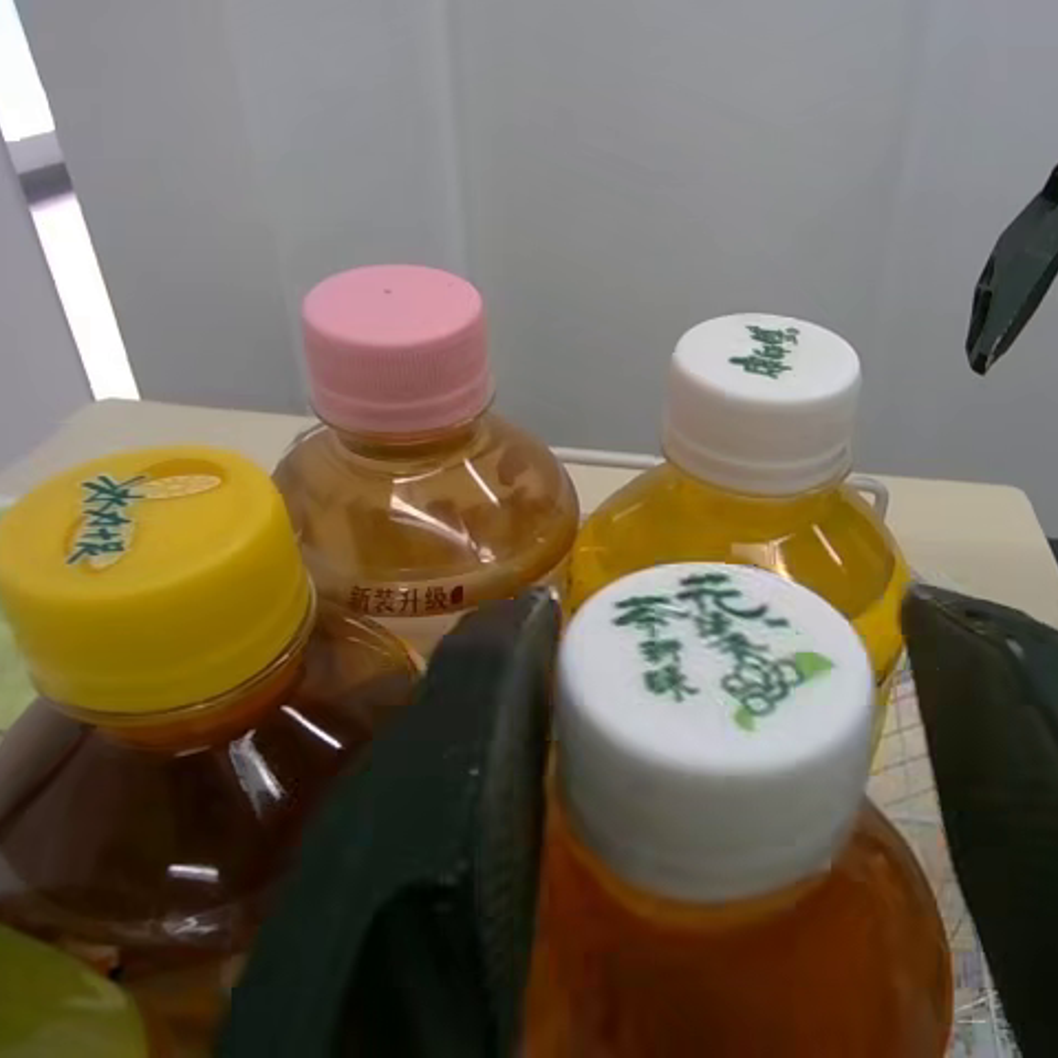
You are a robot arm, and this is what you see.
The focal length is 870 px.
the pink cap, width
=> 2.8cm.
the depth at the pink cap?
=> 13.4cm.
